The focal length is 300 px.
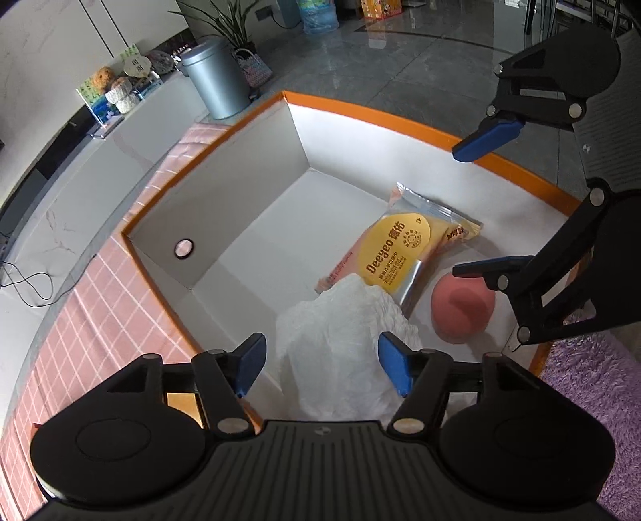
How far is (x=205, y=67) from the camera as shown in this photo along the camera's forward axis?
41.22 inches

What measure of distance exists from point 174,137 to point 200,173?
134.0 centimetres

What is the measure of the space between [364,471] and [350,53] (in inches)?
73.33

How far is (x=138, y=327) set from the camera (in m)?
0.276

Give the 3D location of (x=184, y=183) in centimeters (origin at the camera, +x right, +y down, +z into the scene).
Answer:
(-12.5, -7.7, 24.3)

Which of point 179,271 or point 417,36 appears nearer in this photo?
point 179,271

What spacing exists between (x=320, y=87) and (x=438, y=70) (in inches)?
23.16

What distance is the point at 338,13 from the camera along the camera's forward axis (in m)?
1.784

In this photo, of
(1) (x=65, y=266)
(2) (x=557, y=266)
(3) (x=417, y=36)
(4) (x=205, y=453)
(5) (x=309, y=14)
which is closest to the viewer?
(4) (x=205, y=453)

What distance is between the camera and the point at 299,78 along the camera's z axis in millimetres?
1339

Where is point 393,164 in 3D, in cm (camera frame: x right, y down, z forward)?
(6.6, -9.6, 25.8)

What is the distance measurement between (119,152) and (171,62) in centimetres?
58.8

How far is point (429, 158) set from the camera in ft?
0.730

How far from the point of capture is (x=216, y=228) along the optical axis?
11.63 inches

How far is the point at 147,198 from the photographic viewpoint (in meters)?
0.398

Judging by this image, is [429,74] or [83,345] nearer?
[83,345]

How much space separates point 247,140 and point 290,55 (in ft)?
5.843

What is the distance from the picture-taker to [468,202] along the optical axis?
0.737 feet

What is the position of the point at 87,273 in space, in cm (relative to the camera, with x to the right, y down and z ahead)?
(-35.8, 0.8, 35.4)

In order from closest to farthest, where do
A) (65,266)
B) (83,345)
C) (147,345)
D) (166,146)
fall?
1. (147,345)
2. (83,345)
3. (65,266)
4. (166,146)

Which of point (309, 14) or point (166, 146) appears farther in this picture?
point (309, 14)

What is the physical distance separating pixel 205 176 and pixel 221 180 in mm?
20

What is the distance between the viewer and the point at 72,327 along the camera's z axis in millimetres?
310
